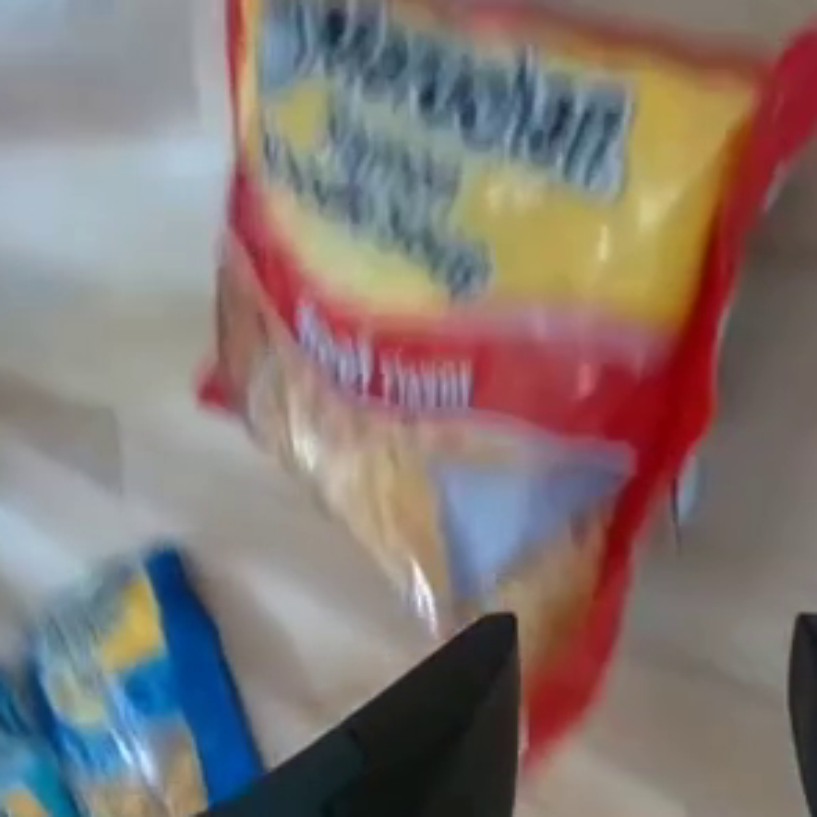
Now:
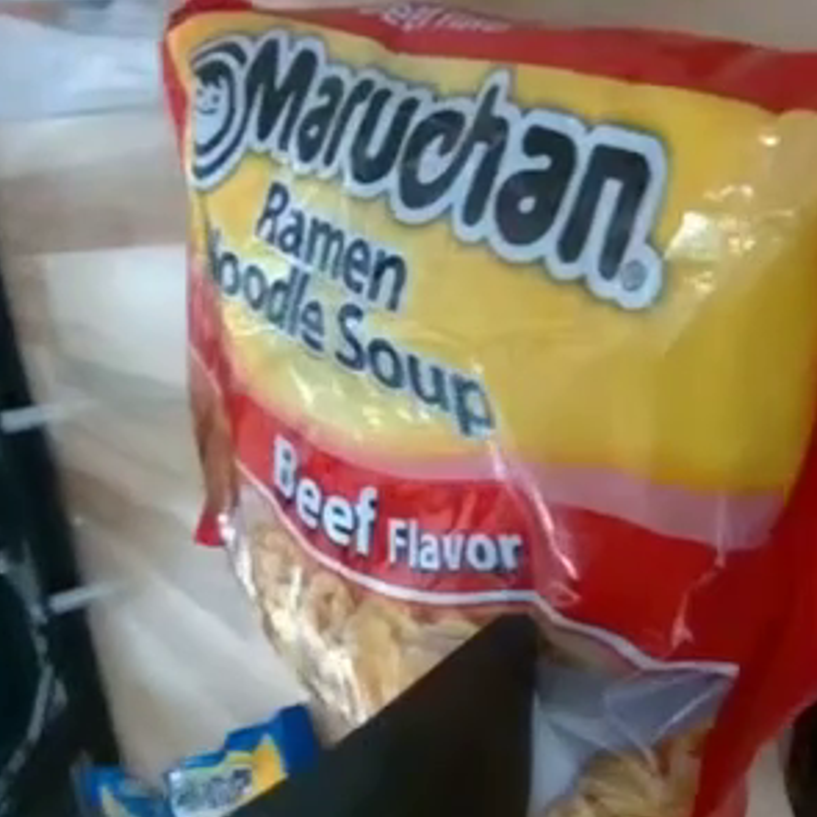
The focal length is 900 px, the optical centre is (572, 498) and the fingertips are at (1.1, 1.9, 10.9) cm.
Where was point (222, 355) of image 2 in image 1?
[267, 238]
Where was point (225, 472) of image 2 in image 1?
[247, 333]
